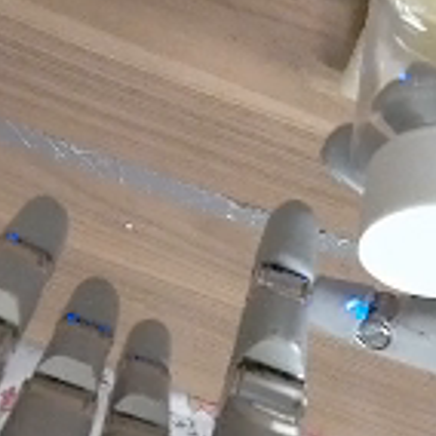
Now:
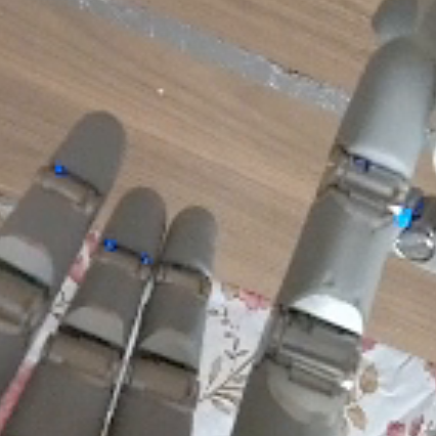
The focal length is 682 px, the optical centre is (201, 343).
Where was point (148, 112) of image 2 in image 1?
[116, 244]
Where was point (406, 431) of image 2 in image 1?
out of view
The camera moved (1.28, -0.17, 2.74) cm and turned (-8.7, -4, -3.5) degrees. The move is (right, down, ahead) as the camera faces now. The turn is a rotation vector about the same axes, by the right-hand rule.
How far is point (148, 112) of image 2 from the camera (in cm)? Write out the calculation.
In image 1: (116, 244)
Lens distortion: small, but non-square pixels can throw off triangulation
Depth: about 40.3 cm
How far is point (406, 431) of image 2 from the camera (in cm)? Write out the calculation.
In image 1: out of view, so can't triangulate
Depth: about 60.5 cm
